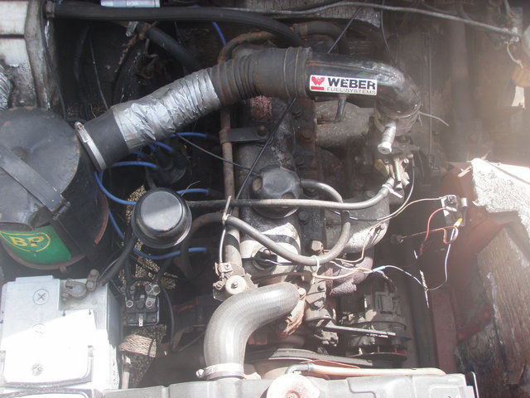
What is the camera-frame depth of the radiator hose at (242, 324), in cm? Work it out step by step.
Edges: (278, 283), (205, 379)
Actual span parallel to the image plane ≈ 16.4 cm
Span in the image = sqrt((278 - 205)^2 + (379 - 283)^2) = 121 px
Focal length ≈ 580 px
Depth = focal length * actual span / span in the image = 580 * 16.4 / 121 = 78.6 cm
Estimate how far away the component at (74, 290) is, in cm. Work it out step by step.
Edges: (61, 292), (88, 292)
Actual span parallel to the image plane ≈ 4.4 cm
Span in the image = 88 - 61 = 27 px
Depth = focal length * actual span / span in the image = 580 * 4.4 / 27 = 94.5 cm
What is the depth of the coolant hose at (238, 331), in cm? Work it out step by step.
Edges: (279, 282), (207, 379)
Actual span parallel to the image plane ≈ 16.5 cm
Span in the image = sqrt((279 - 207)^2 + (379 - 282)^2) = 121 px
Depth = focal length * actual span / span in the image = 580 * 16.5 / 121 = 79.1 cm
